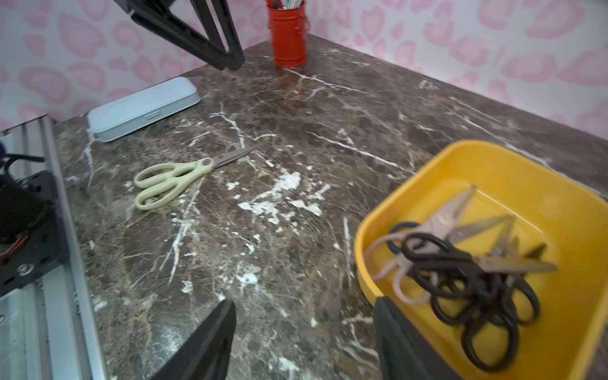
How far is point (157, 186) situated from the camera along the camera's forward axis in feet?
1.060

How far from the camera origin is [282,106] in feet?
1.488

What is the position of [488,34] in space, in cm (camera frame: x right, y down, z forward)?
(37.0, -28.7, 42.1)

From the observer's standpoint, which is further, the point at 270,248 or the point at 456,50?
the point at 456,50

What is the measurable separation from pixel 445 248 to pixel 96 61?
75.2 centimetres

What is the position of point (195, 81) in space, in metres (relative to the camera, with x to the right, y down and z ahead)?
(-0.269, -0.256, 0.538)

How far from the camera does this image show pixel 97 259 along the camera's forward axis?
0.899ft

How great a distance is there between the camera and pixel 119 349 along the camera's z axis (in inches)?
8.49

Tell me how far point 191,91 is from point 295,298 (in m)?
0.446

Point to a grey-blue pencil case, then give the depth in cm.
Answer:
[145,108], 42.6 cm

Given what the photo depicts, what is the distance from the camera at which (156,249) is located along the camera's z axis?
27.7 cm

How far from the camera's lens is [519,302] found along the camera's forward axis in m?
0.219

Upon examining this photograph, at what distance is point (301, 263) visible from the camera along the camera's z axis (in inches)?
10.10

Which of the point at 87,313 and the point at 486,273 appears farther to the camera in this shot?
the point at 87,313

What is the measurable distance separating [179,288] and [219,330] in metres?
0.202

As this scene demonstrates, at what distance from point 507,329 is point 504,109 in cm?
39.9

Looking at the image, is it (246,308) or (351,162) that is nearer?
(246,308)

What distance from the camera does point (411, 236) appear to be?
23.5 centimetres
